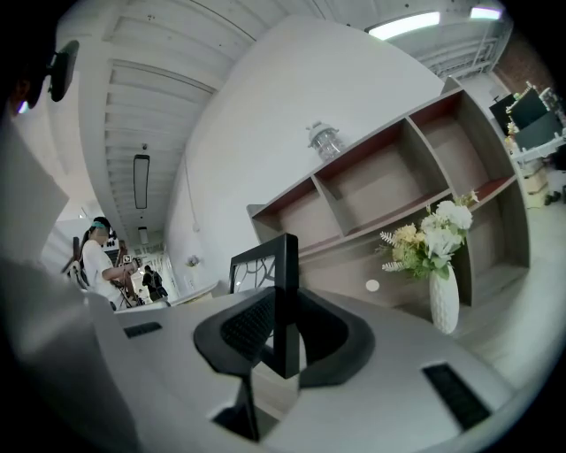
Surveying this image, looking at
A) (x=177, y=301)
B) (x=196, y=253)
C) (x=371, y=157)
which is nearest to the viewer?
(x=371, y=157)

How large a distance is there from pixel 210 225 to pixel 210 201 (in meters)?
0.21

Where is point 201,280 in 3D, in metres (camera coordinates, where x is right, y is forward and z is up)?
(-0.950, 1.287, -0.649)

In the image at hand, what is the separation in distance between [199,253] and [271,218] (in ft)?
3.95

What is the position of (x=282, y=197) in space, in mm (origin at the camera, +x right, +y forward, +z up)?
(-11, 489, 96)

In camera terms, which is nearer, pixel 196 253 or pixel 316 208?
pixel 316 208

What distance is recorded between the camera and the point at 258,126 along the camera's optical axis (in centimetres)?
66.0

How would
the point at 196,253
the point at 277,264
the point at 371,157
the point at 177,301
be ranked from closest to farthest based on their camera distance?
the point at 277,264 → the point at 371,157 → the point at 177,301 → the point at 196,253

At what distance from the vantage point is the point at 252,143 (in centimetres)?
69.8

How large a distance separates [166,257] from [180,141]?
378.6 cm

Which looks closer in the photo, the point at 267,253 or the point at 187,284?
the point at 267,253

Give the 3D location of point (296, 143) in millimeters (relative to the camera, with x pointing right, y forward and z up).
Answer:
(50, 542, 356)

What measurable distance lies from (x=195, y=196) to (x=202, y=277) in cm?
90.3

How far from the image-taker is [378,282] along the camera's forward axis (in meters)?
0.41

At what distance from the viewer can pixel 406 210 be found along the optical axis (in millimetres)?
263

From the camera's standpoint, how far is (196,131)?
48.61 inches

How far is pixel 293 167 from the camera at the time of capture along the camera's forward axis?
565 millimetres

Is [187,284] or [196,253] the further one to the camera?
[196,253]

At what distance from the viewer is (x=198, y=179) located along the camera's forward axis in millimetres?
1188

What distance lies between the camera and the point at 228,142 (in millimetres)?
840

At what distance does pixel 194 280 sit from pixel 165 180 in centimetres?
192.8

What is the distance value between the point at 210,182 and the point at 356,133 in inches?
42.83

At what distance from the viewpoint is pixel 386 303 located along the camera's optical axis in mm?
389
